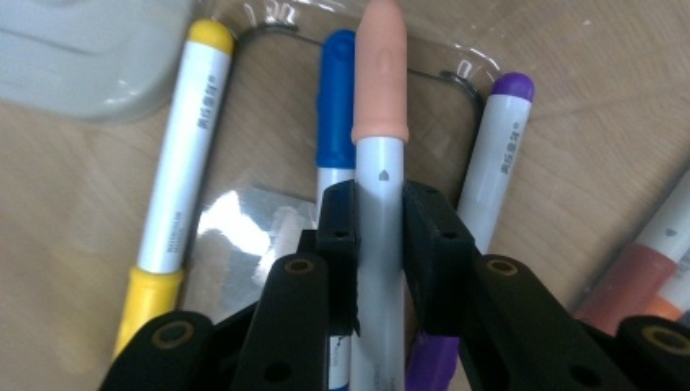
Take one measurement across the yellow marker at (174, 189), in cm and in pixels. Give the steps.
True span ~ 1.4 cm
Opposite edges: (155, 185), (196, 194)
Apparent span = sqrt((196 - 155)**2 + (194 - 185)**2) = 42 px
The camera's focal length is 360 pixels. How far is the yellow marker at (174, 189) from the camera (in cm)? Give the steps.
Depth = focal length * true span / apparent span = 360 * 1.4 / 42 = 12.0 cm
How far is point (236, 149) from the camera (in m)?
0.140
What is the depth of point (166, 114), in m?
0.138
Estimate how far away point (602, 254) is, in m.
0.149
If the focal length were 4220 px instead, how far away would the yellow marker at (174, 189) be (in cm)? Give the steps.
Depth = focal length * true span / apparent span = 4220 * 1.4 / 42 = 140.7 cm
